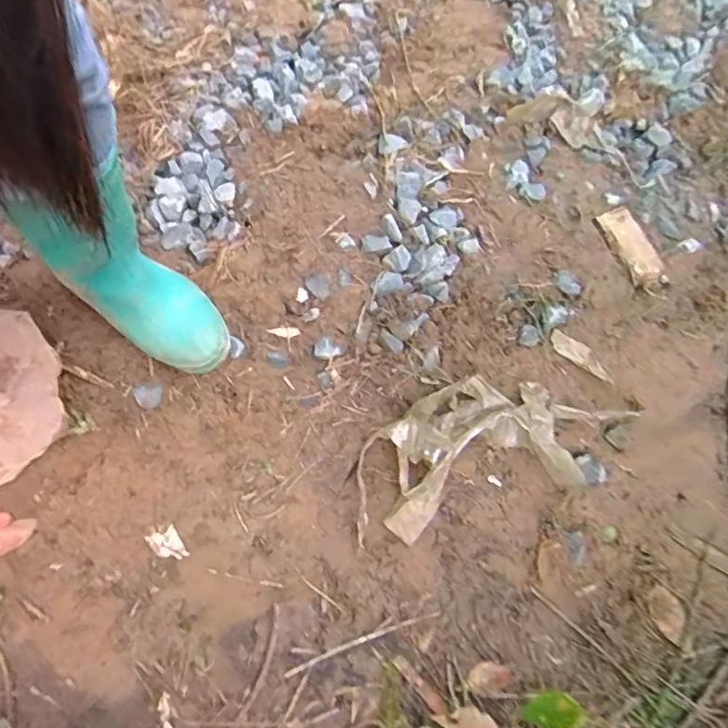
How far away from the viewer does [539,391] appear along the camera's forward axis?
767 mm

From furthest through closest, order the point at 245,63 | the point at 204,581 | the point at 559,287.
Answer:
the point at 245,63 > the point at 559,287 > the point at 204,581

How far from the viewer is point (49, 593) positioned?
1.941 ft

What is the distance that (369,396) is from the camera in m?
0.724

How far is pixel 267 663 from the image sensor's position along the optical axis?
0.590m

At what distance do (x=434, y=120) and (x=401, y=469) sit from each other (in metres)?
0.519

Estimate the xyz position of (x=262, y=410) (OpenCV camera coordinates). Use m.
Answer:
(-0.119, 0.054, 0.695)

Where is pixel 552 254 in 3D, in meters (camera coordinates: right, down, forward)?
(0.261, -0.152, 0.838)

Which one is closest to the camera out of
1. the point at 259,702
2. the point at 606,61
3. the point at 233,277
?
the point at 259,702

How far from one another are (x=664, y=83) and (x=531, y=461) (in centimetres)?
71.9

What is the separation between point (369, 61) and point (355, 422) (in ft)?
1.979

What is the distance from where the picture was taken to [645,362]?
0.827 m

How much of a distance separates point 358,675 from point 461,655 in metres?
0.111

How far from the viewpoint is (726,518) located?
0.748 metres

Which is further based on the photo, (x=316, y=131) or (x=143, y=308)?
(x=316, y=131)

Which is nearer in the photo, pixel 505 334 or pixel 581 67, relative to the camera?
pixel 505 334

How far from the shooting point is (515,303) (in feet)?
2.590

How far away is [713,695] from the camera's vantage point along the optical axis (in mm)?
644

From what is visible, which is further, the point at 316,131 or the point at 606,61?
the point at 606,61

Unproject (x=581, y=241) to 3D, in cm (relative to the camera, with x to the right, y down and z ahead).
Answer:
(31.3, -17.6, 87.0)

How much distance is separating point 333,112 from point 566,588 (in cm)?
69.7

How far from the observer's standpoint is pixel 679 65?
105.1 centimetres

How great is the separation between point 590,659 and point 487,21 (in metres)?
1.001
